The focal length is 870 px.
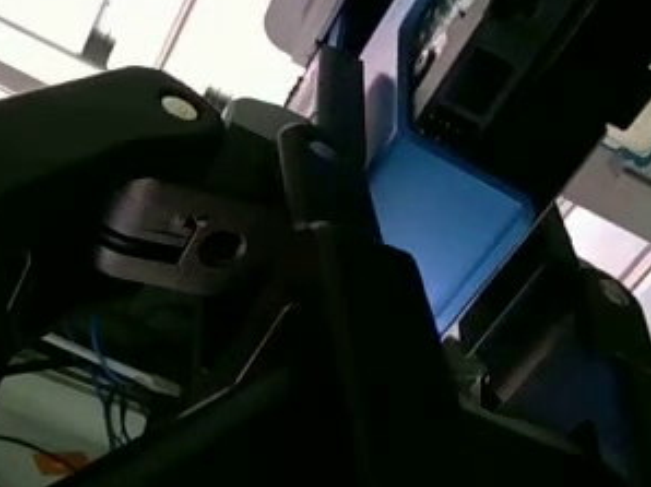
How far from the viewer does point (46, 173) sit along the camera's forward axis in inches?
3.38

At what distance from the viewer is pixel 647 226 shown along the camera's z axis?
28.5 cm

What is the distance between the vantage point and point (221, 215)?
0.339 feet

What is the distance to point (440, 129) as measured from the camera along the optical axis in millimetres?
109

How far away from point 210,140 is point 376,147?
0.02 meters

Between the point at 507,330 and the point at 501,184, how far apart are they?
0.079ft

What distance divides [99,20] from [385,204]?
0.18 m

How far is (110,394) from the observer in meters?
1.28

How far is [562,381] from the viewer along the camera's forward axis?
107 mm

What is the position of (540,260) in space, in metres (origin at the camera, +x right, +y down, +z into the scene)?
(0.031, 0.002, 0.122)

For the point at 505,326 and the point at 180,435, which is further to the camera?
the point at 505,326

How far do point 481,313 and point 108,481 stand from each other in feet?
0.24

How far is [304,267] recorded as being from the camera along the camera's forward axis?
92 mm

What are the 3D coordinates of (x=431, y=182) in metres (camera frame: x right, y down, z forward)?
(0.014, -0.008, 0.111)

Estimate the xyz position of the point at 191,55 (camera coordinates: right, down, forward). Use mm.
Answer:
(-42, -59, 271)

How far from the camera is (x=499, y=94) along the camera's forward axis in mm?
105

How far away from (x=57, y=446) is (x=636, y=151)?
1266 mm

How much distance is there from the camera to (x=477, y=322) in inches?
5.09

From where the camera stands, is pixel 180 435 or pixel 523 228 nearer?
pixel 180 435

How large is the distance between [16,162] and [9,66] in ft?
0.70
